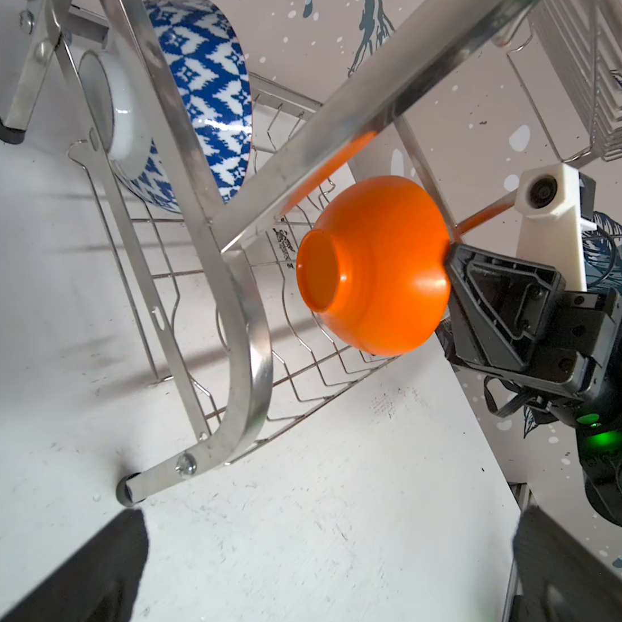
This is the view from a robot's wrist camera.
tool tip to the steel dish rack at (260,336) along axis - 5.7cm
remaining stroke from fingertips to the orange bowl at (373,282) - 13.3cm
sideways alignment to the blue-patterned bowl at (197,38) - 6.1cm left
